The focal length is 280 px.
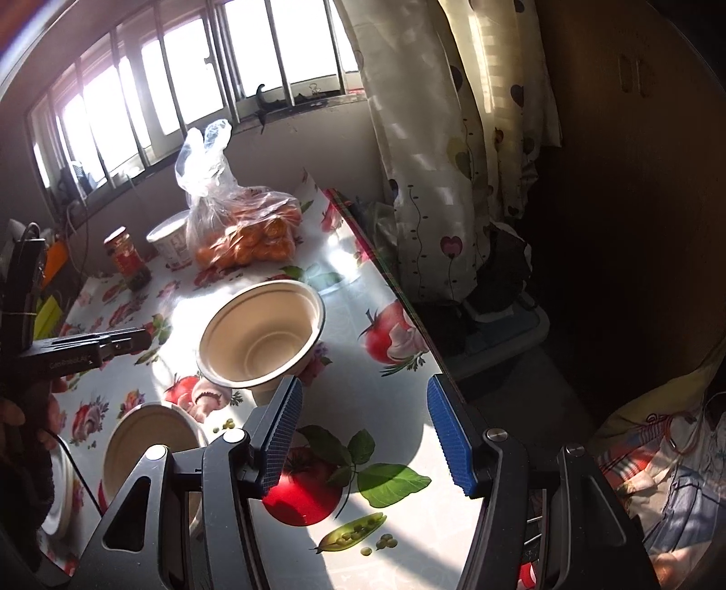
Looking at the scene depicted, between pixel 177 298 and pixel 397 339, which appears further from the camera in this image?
pixel 177 298

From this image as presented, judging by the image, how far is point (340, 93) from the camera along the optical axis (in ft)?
1.83

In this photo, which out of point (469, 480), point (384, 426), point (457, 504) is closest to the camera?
point (469, 480)

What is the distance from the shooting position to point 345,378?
24.8cm

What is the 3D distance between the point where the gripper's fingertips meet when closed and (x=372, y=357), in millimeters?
131

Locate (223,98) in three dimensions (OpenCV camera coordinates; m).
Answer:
(-0.385, -0.579, 0.532)

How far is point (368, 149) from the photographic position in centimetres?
64.3

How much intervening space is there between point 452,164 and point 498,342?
0.44 m

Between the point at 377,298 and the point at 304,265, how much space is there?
0.15 meters

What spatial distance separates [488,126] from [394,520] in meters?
0.86

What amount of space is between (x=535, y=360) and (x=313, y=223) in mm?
938

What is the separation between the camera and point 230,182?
363 mm

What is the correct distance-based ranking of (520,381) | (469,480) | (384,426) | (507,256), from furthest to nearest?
(520,381) > (507,256) > (384,426) > (469,480)

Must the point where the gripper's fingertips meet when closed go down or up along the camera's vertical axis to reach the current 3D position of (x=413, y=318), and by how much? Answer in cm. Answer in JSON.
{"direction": "up", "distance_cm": 2.7}

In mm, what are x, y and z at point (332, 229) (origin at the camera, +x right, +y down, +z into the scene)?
(-47, -124, 422)

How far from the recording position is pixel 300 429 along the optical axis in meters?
0.22

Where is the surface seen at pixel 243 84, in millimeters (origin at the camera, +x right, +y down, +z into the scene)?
(-318, -600, 514)

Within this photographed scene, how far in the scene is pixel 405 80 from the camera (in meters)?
0.34

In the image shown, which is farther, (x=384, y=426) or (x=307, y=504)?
(x=384, y=426)

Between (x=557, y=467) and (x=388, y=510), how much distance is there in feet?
0.47

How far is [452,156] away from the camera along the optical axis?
384 mm

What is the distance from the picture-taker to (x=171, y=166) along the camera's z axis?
20.84 inches

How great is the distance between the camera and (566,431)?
0.69 m

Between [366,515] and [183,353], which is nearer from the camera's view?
[366,515]

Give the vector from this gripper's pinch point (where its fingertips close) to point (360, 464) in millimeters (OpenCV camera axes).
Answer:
(-3, 81, 60)

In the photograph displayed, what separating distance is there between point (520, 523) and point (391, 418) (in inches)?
6.98

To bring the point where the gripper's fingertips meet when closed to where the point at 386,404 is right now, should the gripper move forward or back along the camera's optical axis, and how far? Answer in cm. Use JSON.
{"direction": "forward", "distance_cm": 9.4}
